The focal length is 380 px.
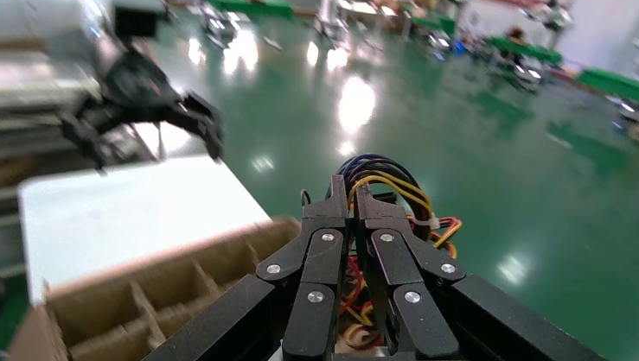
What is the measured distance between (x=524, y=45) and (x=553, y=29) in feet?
1.723

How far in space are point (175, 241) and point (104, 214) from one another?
0.728 ft

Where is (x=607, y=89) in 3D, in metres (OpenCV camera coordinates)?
(4.496, -1.424, 5.784)

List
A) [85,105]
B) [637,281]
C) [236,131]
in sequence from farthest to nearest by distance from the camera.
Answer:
[236,131], [637,281], [85,105]

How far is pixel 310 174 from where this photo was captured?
9.848 ft

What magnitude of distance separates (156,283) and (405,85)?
17.683ft

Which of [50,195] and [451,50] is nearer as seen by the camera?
[50,195]

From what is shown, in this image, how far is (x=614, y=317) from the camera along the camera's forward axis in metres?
2.232

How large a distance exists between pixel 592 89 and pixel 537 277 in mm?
5740

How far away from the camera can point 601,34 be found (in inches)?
242.76

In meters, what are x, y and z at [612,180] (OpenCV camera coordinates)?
(3.097, 0.005, 3.902)

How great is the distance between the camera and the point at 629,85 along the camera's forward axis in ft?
18.190

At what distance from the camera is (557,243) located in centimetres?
278.9

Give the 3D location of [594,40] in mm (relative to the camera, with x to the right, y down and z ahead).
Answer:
(4641, -2372, 6266)

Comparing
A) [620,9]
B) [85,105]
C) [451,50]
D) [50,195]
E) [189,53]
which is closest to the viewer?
[85,105]

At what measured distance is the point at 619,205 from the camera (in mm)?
3456

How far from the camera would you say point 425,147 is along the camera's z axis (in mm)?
3857

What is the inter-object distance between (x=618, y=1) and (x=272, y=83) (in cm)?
574.2

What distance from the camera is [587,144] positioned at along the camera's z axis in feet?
15.357

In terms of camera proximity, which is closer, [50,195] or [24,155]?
[50,195]

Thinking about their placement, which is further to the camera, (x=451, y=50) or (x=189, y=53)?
(x=451, y=50)

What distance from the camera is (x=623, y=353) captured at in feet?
6.592

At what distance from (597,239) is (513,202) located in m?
0.663
